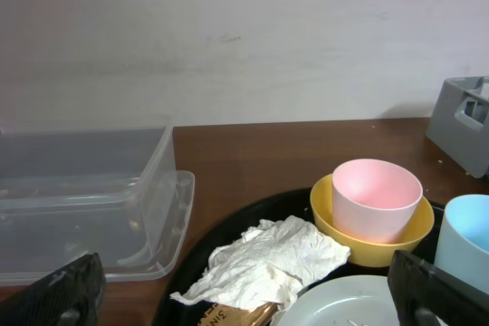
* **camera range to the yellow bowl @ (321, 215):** 11.9 inches
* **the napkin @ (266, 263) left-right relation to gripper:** Right
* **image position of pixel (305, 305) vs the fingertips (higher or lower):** Lower
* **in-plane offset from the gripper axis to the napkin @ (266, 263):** Right by 0.6 inches, down by 4.5 inches
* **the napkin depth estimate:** 9.9 inches
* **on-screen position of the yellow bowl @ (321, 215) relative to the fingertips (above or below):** Above
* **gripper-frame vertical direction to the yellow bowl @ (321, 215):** Down
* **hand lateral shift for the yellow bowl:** Right by 3.0 inches
